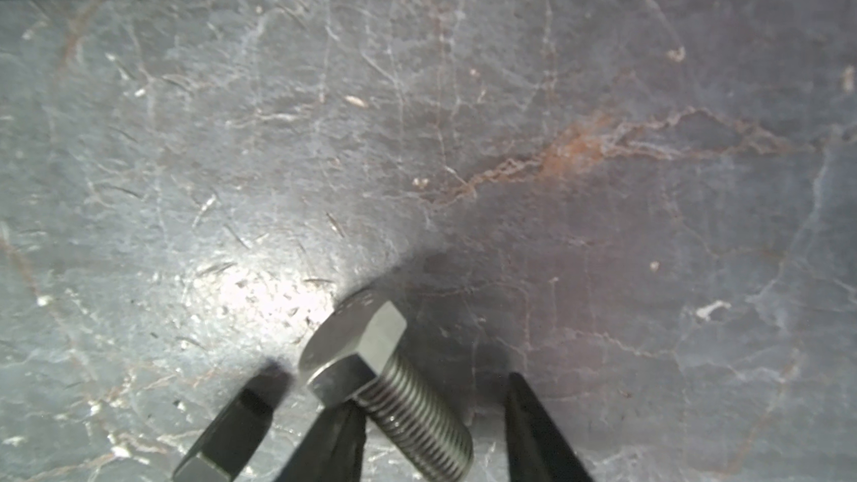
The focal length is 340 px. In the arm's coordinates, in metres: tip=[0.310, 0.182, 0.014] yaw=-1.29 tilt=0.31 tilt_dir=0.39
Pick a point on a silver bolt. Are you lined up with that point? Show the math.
Silver bolt: pixel (353, 365)
Where the gripper would land: (431, 400)
Offset right in the image ≈ -0.016 m
Offset up in the image ≈ 0.021 m
Image right, in the arm's axes = (cos(yaw), sin(yaw)) = (cos(-1.29), sin(-1.29)) = (0.277, -0.961)
Image up, in the arm's axes = (-sin(yaw), cos(yaw)) = (0.961, 0.277)
Move = offset right · image right + offset up · image up = -0.016 · (0.277, -0.961) + 0.021 · (0.961, 0.277) = (0.016, 0.021) m
Goal = tip + move = (0.310, 0.182) + (0.016, 0.021) = (0.326, 0.203) m
Length of the move = √(0.016² + 0.021²) = 0.026 m
Lined up (within 0.02 m)? 0.026 ≥ 0.02, so no
